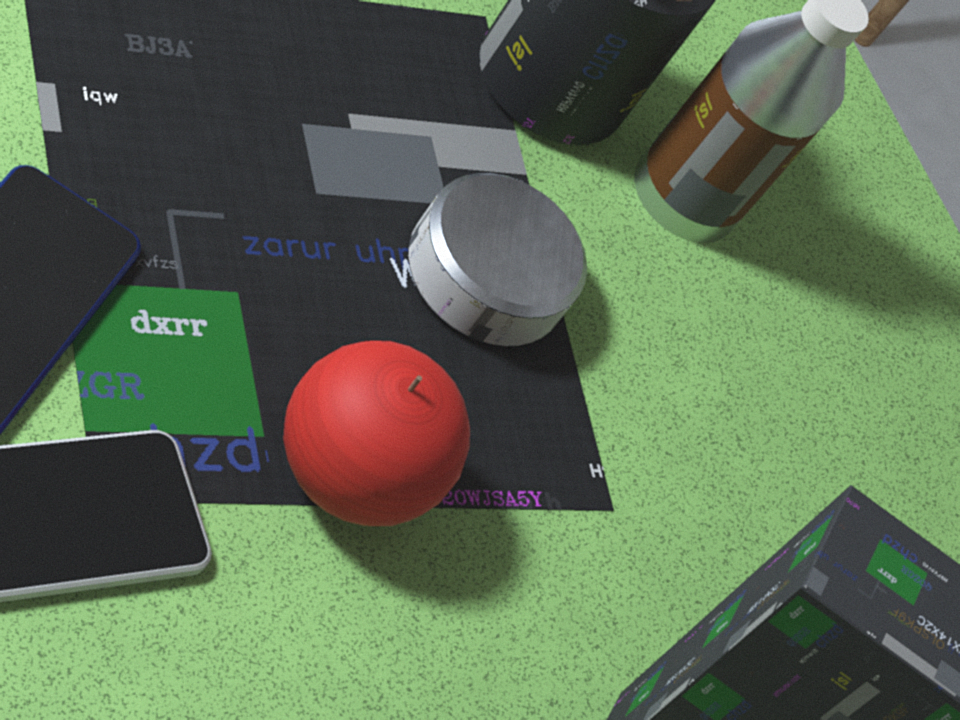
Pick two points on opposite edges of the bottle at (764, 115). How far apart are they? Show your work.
Actual size: about 6.1 cm
Opposite edges: (709, 71), (803, 147)
Apparent size = sqrt((803 - 709)^2 + (147 - 71)^2) = 121 px
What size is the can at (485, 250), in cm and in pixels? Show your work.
Actual size: about 8.3 cm
Opposite edges: (429, 206), (564, 313)
Apparent size = sqrt((564 - 429)^2 + (313 - 206)^2) = 172 px
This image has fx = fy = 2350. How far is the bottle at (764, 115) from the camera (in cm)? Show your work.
Distance from the camera = focal length * actual size / apparent size = 2350 * 6.1 / 121 = 118.5 cm
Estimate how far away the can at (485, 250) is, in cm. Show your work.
Distance from the camera = focal length * actual size / apparent size = 2350 * 8.3 / 172 = 113.4 cm
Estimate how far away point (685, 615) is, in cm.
111.7
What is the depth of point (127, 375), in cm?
105.5
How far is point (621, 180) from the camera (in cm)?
125.5
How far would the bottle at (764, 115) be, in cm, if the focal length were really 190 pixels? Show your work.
Distance from the camera = focal length * actual size / apparent size = 190 * 6.1 / 121 = 9.6 cm
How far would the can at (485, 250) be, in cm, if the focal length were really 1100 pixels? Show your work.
Distance from the camera = focal length * actual size / apparent size = 1100 * 8.3 / 172 = 53.1 cm
